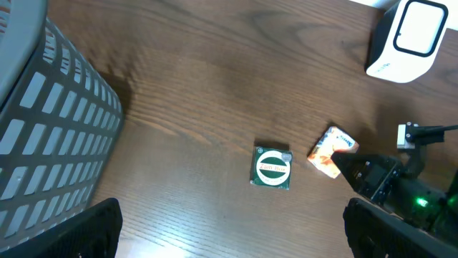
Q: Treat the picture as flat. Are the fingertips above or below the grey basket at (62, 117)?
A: below
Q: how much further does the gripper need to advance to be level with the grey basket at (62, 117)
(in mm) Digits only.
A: 124
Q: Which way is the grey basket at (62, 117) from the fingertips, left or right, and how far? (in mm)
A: left 153
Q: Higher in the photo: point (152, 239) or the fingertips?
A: the fingertips
